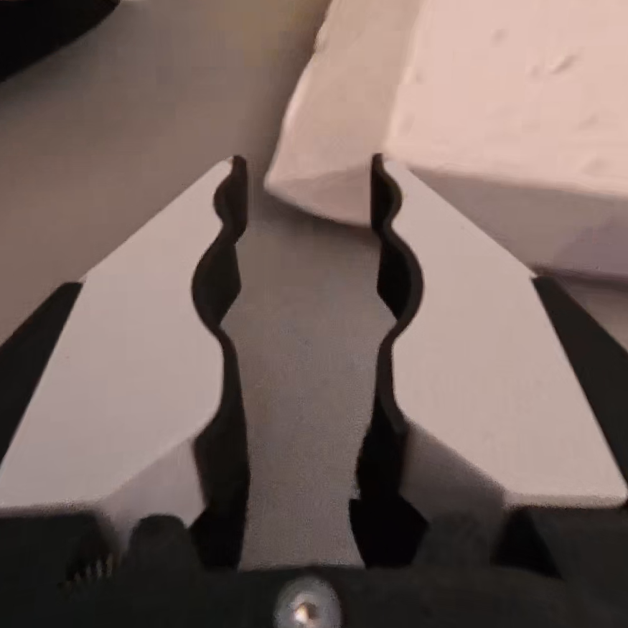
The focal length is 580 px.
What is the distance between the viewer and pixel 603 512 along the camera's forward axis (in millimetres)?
67

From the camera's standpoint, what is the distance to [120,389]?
0.079 metres

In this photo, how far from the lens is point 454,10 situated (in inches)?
7.25

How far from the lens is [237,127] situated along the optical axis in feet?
0.826

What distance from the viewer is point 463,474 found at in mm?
70

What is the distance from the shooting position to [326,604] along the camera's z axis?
0.057 m

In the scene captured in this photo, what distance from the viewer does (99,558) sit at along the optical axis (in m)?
0.070

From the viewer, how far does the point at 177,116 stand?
260mm

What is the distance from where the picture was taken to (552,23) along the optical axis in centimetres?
17.3
